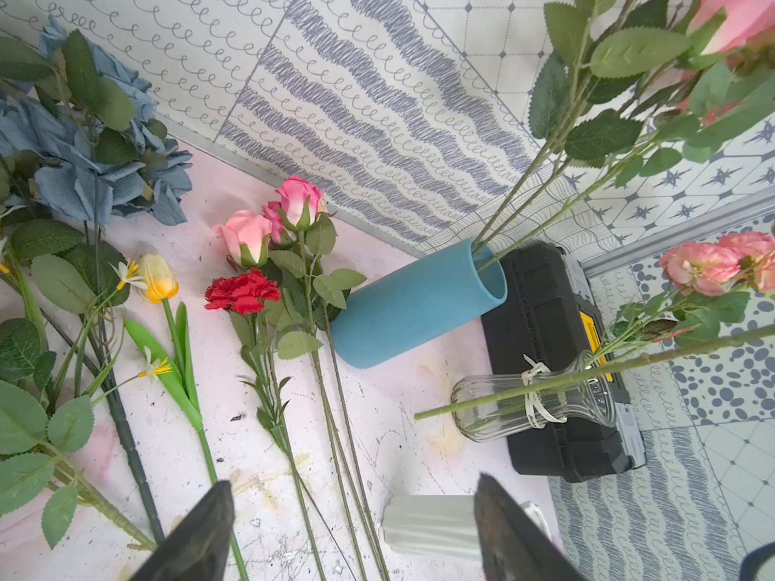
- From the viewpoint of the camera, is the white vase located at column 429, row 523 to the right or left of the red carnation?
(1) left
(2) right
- 2
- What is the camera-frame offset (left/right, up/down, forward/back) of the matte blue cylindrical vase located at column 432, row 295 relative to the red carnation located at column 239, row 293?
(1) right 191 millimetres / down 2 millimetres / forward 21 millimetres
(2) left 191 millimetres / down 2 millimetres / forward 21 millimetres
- 1
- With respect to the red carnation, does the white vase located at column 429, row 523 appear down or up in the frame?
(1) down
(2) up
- 1
